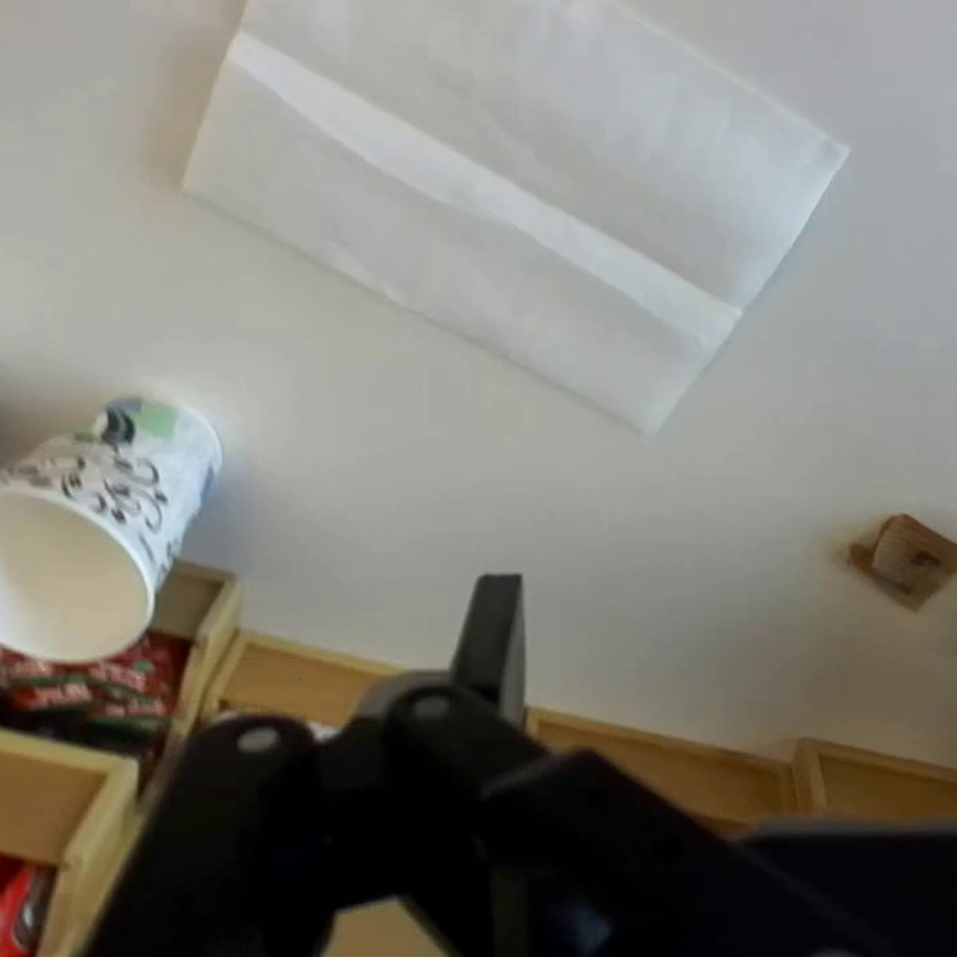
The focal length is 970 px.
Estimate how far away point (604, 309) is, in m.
0.434
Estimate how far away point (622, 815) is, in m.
0.089
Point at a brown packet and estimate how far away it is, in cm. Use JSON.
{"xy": [911, 560], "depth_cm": 49.1}
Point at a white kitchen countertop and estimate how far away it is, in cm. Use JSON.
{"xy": [467, 519], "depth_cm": 49.7}
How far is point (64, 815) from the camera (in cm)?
38.8
